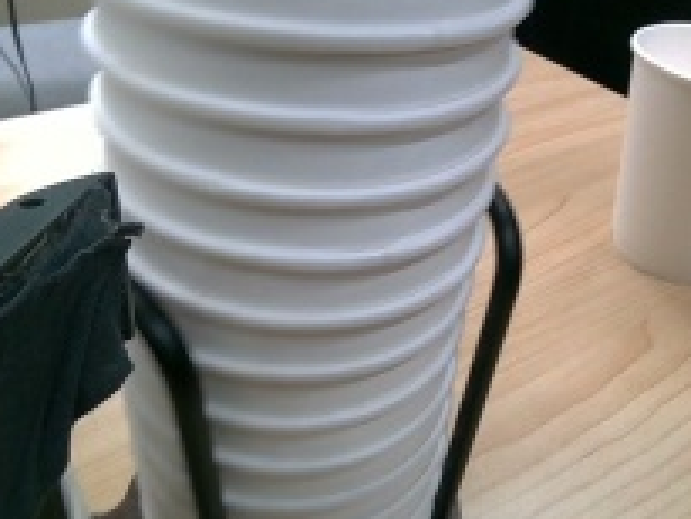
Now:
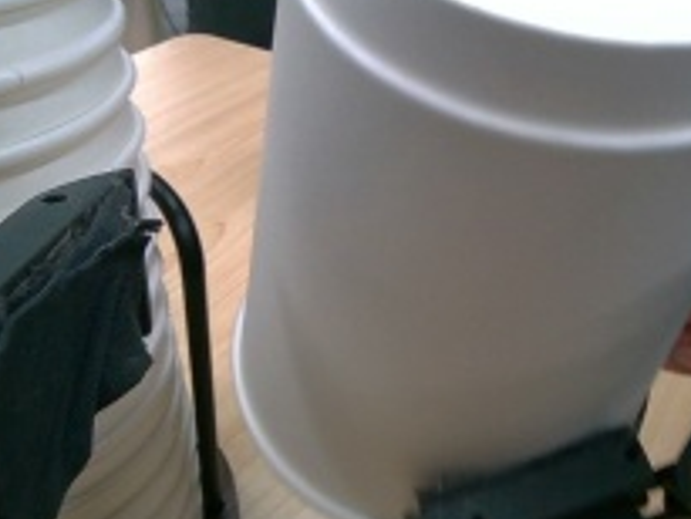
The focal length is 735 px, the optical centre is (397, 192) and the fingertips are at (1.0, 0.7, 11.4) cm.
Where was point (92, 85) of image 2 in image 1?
[481, 68]
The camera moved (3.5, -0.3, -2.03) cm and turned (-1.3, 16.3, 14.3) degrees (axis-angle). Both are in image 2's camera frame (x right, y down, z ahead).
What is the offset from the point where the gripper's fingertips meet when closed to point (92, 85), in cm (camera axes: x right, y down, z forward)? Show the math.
Match in image 1: (481, 68)
Lens distortion: small
Corrected for the turn = (481, 68) rotated by (1.3, -16.3, -14.3) degrees = (236, 58)
Shift in x = 236 − 92 = 144 px
Pixels from centre = 236 − 397 = -161 px
Depth = (focal length × move right − pixels from centre × move ahead) / shift = (735 × 3.5 − (-161) × (-2.03)) / 144 = (2572.5 − 326.83) / 144 = 2245.67 / 144 = 15.6 cm
Right of the camera = (x − centre x) × depth / focal length = (92 − 397) × 15.6 / 735 = -6.5 cm
Down from the camera = (y − centre y) × depth / focal length = (85 − 192) × 15.6 / 735 = -2.3 cm
Offset = (right, down, depth) − fingertips = (-6.5, -2.3, 15.6) − (1.0, 0.7, 11.4) = (-7.5, -3.0, 4.2) cm
Would the fingertips close on that exact spot? no
